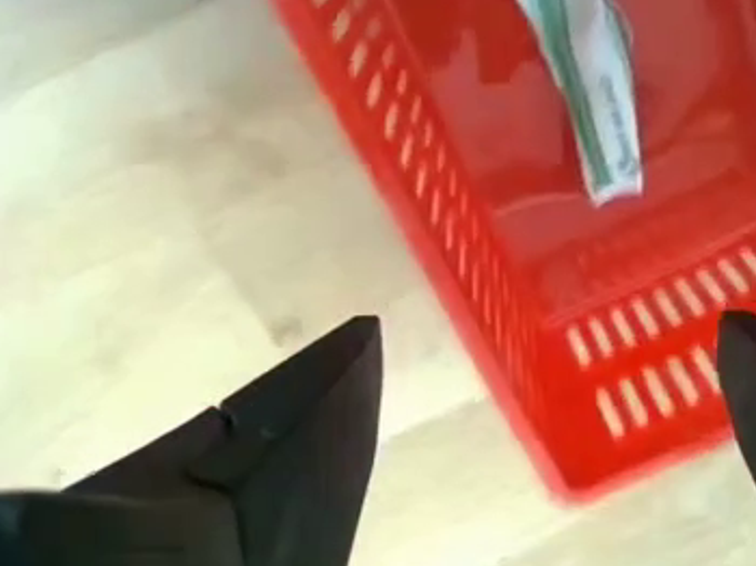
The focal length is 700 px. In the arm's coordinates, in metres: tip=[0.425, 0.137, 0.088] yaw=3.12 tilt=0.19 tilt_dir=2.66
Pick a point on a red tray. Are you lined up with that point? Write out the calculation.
Red tray: pixel (433, 230)
Spot straight below the gripper: (464, 154)
Offset right in the picture ~ -0.013 m
Offset up in the picture ~ 0.002 m
Picture right, in the arm's axes = (cos(yaw), sin(yaw)) = (cos(3.12), sin(3.12)) = (-1.000, 0.022)
Picture up, in the arm's axes = (-sin(yaw), cos(yaw)) = (-0.022, -1.000)
Move = offset right * picture right + offset up * picture up = -0.013 * (-1.000, 0.022) + 0.002 * (-0.022, -1.000) = (0.013, -0.002) m
Target = tip + move = (0.425, 0.137) + (0.013, -0.002) = (0.438, 0.135) m
Length of the move = sqrt(0.013**2 + (-0.002)**2) = 0.013 m
Lined up (within 0.02 m)? 0.013 < 0.02, so yes
